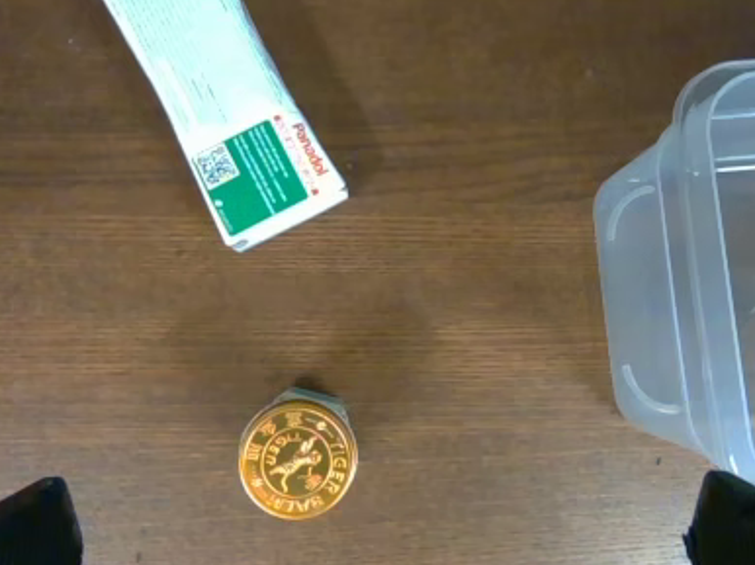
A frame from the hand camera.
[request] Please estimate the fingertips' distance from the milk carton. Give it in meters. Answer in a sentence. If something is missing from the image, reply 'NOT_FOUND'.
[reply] NOT_FOUND
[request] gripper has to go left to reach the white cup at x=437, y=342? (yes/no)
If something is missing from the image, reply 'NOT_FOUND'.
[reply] NOT_FOUND
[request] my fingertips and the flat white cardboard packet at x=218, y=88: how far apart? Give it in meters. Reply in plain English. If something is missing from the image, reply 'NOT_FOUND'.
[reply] Straight-line range from the fingertips to the flat white cardboard packet at x=218, y=88: 0.194 m.
